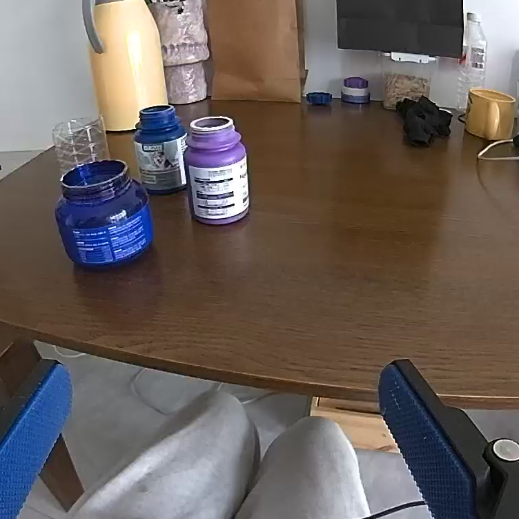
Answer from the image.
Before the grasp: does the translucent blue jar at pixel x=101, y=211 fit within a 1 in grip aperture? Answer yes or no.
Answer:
No.
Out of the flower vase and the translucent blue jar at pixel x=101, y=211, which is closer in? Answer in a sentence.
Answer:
Depth-wise, of the flower vase and the translucent blue jar at pixel x=101, y=211, the nearer is the translucent blue jar.
